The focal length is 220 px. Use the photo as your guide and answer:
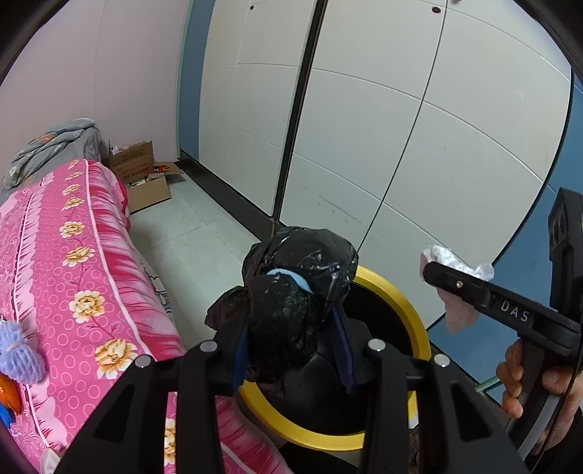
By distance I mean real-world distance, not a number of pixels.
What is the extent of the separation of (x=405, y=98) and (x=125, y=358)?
2.300 ft

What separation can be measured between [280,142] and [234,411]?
0.808 meters

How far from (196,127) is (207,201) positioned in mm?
484

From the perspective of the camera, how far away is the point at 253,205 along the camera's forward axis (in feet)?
3.439

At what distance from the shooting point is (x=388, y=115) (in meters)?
0.468

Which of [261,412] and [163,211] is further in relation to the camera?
[163,211]

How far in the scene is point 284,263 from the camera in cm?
11.1

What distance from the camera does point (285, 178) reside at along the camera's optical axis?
828 mm

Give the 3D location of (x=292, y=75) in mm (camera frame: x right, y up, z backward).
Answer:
(1, 582, -589)

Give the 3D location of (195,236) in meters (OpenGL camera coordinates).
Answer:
(-0.499, 0.063, -1.087)

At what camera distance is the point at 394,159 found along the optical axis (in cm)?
51.7

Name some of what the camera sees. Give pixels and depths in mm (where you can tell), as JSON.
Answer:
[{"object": "pink floral bed", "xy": [73, 263]}, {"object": "crumpled black plastic bag", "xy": [299, 291], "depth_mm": 100}]

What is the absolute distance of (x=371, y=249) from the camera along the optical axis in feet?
2.268

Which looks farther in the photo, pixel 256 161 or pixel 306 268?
pixel 256 161

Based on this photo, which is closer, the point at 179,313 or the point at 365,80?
the point at 365,80

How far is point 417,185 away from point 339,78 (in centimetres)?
37.8

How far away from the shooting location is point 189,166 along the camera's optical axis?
1.424 m

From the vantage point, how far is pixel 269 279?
4.03 inches
